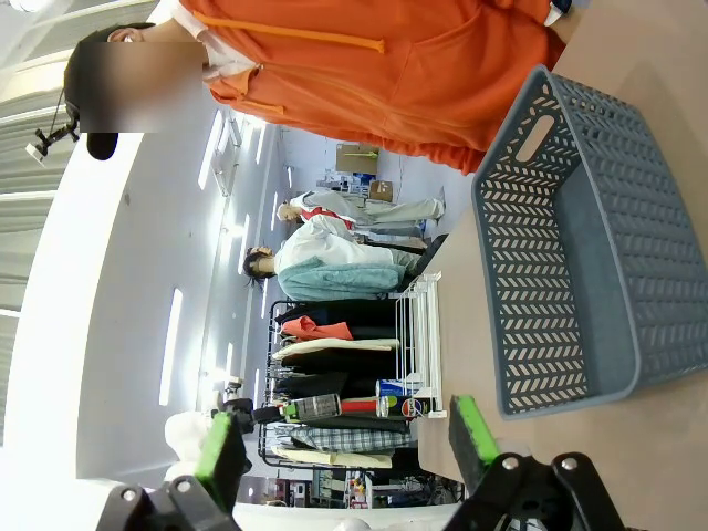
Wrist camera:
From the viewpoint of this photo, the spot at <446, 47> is 48.4 cm away.
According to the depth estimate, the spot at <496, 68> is 51.3 cm from the camera.
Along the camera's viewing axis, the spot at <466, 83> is 52.7 cm out.
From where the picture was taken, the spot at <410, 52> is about 49.1 cm away.
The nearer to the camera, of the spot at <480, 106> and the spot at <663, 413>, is the spot at <663, 413>.
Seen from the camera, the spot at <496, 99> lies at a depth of 54.1 cm.
